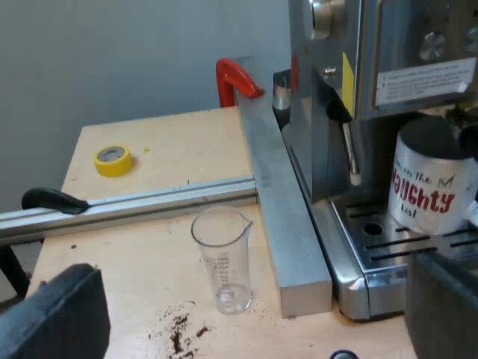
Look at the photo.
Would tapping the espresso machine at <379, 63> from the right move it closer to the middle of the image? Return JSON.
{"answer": "yes"}
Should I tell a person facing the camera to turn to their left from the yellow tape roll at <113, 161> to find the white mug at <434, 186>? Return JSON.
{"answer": "yes"}
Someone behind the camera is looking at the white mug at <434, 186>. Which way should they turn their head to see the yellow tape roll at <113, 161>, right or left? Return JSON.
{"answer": "left"}
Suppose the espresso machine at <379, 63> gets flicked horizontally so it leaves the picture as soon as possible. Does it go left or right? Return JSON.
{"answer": "right"}
